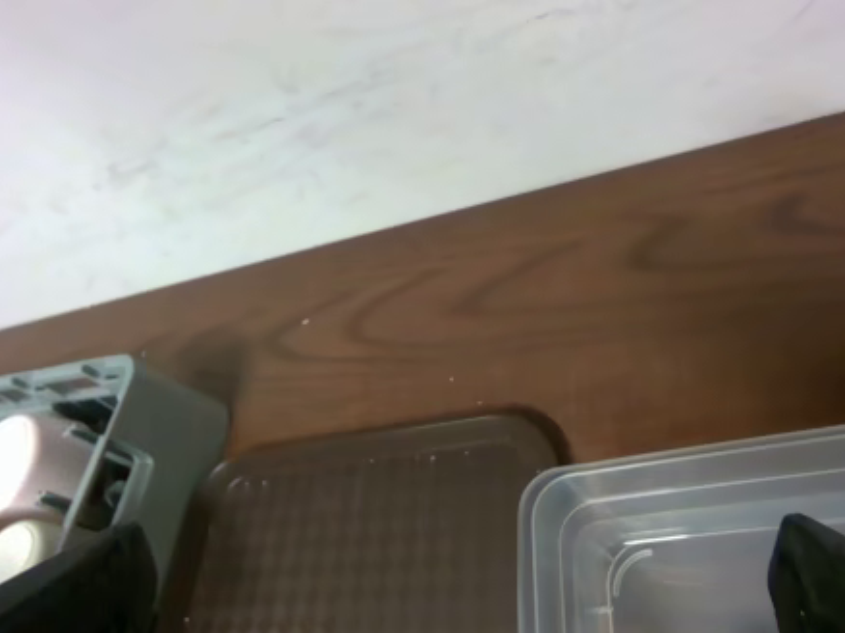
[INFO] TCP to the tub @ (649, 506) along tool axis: 16.8 centimeters.
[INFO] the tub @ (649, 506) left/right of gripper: Right.
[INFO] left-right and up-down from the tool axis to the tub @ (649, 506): Right 9.4 centimeters and down 12.3 centimeters.
